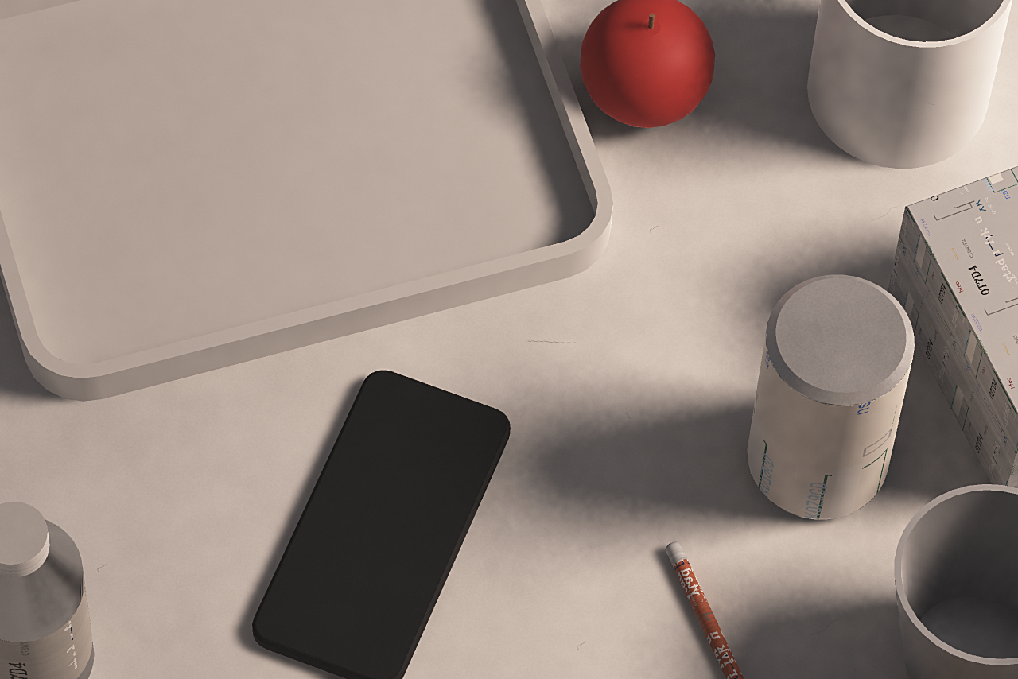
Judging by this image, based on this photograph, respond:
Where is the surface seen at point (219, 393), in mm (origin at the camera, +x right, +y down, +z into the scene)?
(-136, 26, 2071)

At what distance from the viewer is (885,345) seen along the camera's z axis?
1.953m

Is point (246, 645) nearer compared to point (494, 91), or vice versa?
point (246, 645)

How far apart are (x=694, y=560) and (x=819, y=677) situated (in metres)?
0.081

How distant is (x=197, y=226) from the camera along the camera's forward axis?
6.924ft

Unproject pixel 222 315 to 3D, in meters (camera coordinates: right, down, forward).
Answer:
(-0.135, -0.011, 2.088)

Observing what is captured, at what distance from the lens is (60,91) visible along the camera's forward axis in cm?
214.5

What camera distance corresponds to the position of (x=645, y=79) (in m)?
2.100

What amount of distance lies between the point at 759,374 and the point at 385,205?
0.230 m

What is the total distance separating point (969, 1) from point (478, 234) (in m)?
0.265

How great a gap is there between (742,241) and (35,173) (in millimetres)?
341

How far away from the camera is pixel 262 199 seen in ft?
6.951

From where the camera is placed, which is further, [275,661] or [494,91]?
[494,91]

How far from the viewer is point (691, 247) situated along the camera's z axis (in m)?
2.115

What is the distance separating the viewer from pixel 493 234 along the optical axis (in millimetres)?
2113

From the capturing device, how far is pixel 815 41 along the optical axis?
2120 millimetres

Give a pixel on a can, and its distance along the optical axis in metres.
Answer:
(829,396), 1.942 metres
